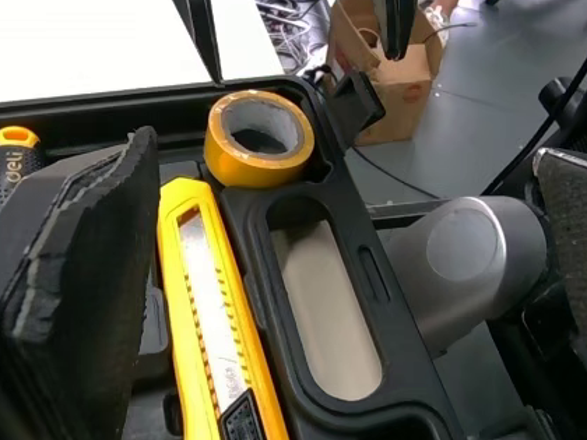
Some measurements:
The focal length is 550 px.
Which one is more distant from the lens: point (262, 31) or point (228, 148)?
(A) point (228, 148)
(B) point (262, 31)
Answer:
(B)
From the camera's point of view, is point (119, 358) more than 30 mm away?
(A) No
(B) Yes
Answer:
(B)
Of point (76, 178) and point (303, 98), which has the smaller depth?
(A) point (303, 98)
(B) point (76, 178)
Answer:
(B)
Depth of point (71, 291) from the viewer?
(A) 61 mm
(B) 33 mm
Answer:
(A)
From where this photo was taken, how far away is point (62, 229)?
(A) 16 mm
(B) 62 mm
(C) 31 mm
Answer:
(B)
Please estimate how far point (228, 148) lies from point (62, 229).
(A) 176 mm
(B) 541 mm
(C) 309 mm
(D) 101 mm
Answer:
(A)
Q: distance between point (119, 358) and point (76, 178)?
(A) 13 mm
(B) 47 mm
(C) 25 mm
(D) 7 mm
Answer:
(C)
